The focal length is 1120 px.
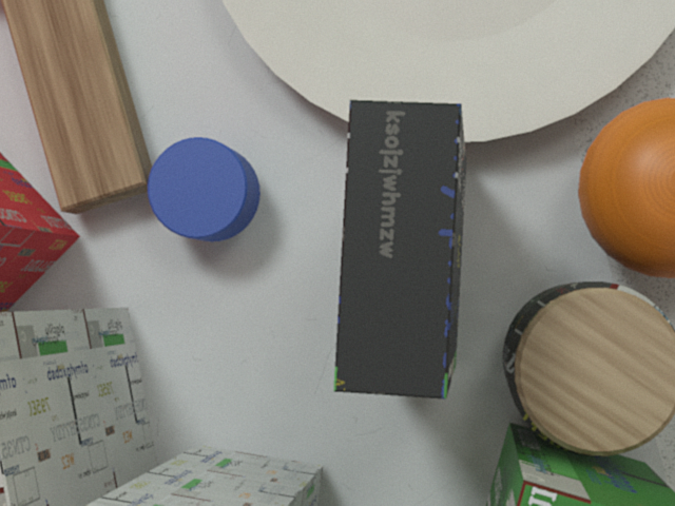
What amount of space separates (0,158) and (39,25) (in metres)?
0.068

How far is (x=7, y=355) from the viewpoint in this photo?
0.400m

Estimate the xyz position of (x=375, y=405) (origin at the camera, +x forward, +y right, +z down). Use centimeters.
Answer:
(53.1, 1.8, 7.3)

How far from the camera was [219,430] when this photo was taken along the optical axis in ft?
1.772

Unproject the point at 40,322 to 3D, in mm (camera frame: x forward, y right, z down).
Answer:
(436, -116, 27)

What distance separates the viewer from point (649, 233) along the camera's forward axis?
17.91 inches

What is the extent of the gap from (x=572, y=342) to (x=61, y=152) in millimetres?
258

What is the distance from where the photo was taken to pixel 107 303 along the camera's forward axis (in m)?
0.550

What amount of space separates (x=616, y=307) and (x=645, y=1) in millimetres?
161

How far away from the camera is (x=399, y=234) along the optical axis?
363mm

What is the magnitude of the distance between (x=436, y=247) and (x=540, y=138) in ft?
0.605

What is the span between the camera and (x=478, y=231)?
52.8 centimetres

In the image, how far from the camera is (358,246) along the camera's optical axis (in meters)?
0.364

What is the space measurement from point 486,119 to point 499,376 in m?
0.120

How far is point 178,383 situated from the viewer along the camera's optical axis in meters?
0.544

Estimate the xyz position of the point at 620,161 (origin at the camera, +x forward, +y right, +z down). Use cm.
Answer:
(45.8, 11.6, -3.8)

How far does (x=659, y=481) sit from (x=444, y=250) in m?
0.168

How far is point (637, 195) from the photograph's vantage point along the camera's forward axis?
0.453 m
